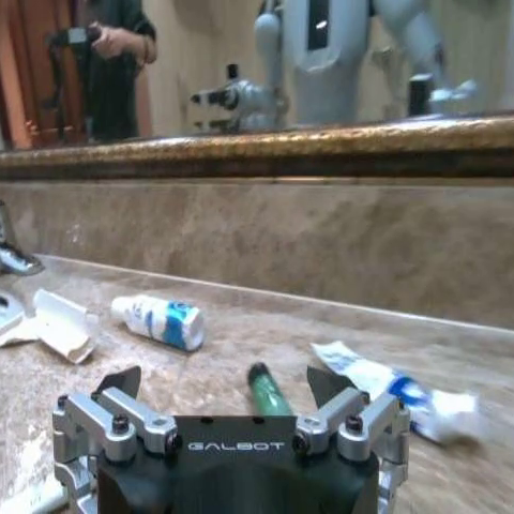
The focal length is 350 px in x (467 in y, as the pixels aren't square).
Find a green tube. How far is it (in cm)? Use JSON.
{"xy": [269, 398], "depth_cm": 31.8}
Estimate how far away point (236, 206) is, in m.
0.534
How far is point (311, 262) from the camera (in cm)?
48.6
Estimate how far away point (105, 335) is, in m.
0.482
